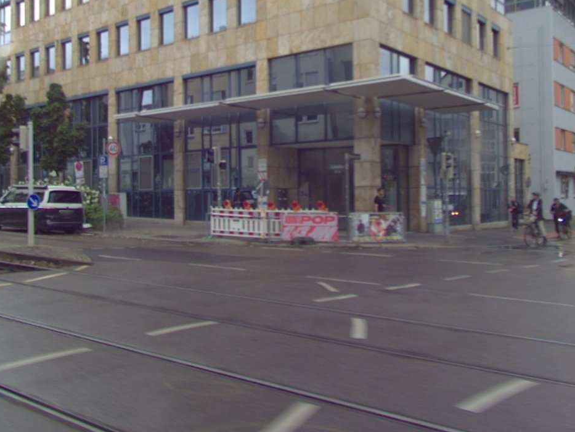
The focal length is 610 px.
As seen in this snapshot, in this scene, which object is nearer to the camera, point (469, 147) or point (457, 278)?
point (457, 278)

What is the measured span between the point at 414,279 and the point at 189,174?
1865cm

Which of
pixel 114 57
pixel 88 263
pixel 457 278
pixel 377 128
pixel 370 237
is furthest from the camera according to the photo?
pixel 114 57

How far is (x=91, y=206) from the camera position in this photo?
2592cm

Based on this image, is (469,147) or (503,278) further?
(469,147)

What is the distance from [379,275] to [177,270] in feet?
11.4

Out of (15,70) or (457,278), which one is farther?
(15,70)

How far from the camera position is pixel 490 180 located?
108 feet

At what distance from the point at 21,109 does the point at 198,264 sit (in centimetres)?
2653

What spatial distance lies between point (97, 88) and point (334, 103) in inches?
572

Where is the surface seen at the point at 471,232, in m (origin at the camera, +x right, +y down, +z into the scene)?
(7.33, 0.60, 25.84)

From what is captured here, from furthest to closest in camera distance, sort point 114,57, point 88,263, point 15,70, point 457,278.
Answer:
point 15,70
point 114,57
point 88,263
point 457,278

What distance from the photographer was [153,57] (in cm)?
2869

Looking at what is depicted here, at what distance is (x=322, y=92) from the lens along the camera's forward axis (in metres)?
22.3

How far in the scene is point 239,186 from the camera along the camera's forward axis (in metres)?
24.6

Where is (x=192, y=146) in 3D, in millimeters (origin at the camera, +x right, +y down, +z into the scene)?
(-4315, -3052, 27565)

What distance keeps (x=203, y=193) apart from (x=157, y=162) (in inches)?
132

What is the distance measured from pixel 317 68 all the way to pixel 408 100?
387 cm

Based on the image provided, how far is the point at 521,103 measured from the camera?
45.1m

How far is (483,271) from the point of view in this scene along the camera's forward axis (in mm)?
11730

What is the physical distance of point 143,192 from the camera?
29622 millimetres

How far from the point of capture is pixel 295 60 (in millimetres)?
24217

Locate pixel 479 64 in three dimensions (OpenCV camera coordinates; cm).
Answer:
(943, -732, 3130)
